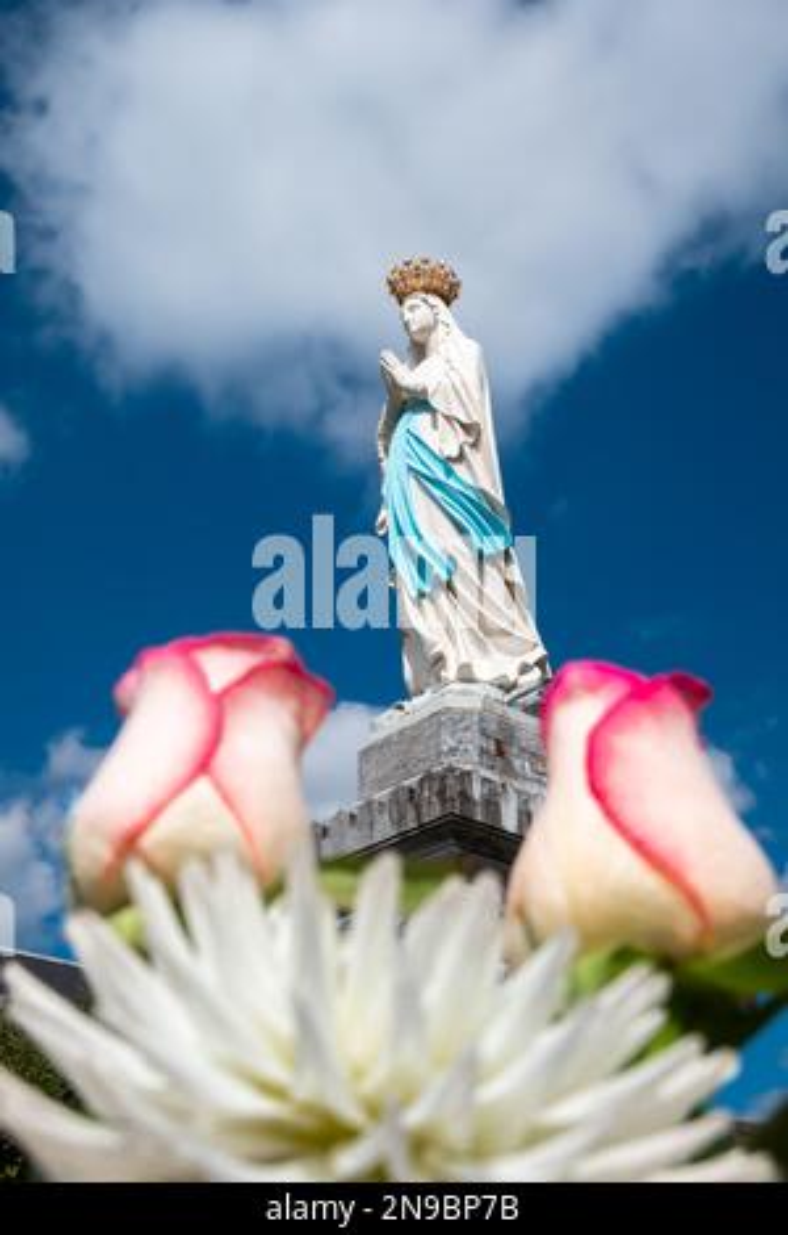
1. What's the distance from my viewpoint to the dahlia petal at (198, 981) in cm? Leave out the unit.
41.2
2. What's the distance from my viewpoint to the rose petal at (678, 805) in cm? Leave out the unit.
44.4
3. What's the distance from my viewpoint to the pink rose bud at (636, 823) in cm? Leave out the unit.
44.3
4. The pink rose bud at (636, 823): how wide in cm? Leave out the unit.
4.0
